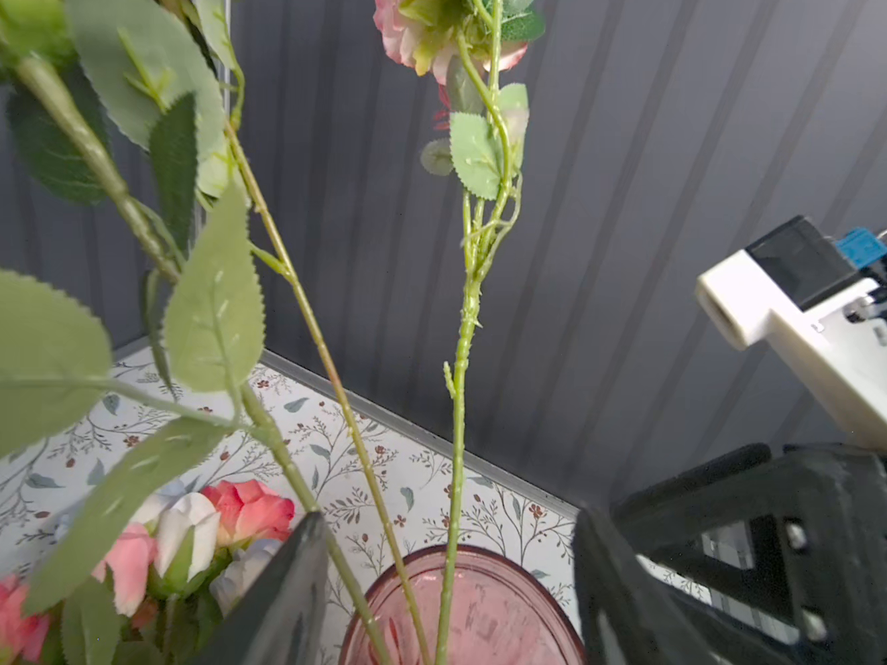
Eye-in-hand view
Question: Is the pixel column number of the pink rose at pixel <255, 512> higher than that of the image's centre column? Answer in JSON.
Answer: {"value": "no"}

Question: Looking at this photo directly, which side of the picture is the pink rose at pixel <255, 512> on, left or right? Answer in JSON.
Answer: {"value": "left"}

Question: If a pan meant to centre the thick green flower stem at pixel <35, 73> went the wrong way, which edge of the view would the thick green flower stem at pixel <35, 73> drift toward, right or left? Answer in JSON.
Answer: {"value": "left"}

